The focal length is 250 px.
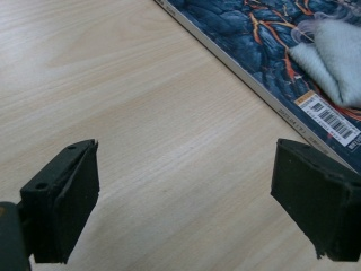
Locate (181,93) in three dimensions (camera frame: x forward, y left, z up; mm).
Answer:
(162, 0, 28)

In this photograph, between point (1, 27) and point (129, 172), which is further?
point (1, 27)

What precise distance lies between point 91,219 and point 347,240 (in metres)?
0.10

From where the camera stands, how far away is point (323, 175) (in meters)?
0.07

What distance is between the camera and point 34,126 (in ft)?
0.43

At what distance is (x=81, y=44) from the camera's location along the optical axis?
172 mm

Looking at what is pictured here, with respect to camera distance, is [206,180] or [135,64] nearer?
[206,180]

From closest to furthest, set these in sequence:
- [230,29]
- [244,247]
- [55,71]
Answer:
[244,247] → [55,71] → [230,29]

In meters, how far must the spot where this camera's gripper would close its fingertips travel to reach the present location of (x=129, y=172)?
0.04

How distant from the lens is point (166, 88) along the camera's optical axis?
0.532 feet

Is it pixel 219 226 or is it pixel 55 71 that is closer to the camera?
pixel 219 226

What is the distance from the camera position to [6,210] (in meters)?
0.06

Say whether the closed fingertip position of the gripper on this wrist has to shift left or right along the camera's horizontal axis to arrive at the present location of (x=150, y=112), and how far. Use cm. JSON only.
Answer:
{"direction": "left", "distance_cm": 2.2}

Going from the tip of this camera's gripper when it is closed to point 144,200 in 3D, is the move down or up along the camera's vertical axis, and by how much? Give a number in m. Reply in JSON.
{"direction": "down", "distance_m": 0.026}

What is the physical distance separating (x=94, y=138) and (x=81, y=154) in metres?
0.06

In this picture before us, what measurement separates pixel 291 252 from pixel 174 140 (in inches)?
3.21

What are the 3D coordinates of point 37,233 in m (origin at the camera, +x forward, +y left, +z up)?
(0.061, 0.037, -0.025)

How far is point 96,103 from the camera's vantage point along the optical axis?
0.15 metres

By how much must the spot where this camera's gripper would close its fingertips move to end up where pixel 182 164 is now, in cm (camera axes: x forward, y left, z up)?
(2.3, 0.3, -0.9)

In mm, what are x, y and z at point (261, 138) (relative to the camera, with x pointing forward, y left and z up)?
(154, -49, -2)

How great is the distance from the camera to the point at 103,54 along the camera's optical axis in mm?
170

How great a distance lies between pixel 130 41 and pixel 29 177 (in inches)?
4.66

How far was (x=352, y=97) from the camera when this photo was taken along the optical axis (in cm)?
16.4

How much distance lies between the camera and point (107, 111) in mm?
146

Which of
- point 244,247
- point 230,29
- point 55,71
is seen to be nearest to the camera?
point 244,247
